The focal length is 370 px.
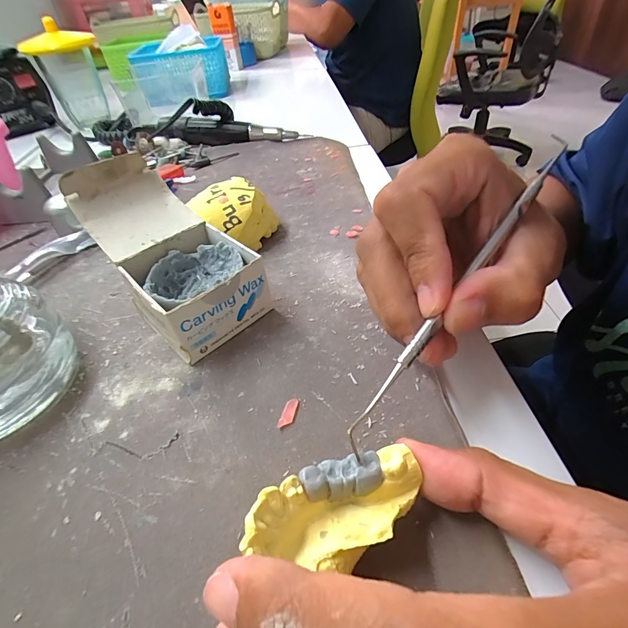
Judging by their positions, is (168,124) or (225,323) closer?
(225,323)

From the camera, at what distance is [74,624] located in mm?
110

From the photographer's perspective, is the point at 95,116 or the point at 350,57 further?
the point at 350,57

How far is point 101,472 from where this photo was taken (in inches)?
5.65

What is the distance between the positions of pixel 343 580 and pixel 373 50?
1.450 metres

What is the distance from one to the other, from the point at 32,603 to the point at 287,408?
100 millimetres

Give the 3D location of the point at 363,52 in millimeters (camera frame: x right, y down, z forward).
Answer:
(157, -828, 1167)

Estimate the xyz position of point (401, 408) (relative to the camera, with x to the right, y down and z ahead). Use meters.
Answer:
(0.037, 0.040, 0.155)

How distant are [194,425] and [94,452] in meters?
0.040

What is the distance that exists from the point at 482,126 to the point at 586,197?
79.41 inches

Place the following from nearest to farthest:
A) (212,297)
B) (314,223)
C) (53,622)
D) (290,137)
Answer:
(53,622) → (212,297) → (314,223) → (290,137)

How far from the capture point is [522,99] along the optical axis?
174.6 cm

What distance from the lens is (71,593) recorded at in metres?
0.116

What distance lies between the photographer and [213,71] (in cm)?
54.6

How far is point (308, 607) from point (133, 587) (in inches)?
3.36

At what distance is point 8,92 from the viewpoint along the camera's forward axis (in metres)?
0.473

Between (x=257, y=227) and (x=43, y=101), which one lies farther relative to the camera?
(x=43, y=101)

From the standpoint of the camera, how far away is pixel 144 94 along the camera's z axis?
0.452 meters

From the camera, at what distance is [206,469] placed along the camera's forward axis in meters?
0.142

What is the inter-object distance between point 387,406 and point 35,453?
14.8 centimetres

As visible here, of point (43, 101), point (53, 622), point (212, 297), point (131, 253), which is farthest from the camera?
point (43, 101)

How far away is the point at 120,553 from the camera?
123 millimetres

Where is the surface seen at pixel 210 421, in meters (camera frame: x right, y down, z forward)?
(-0.044, 0.046, 0.157)
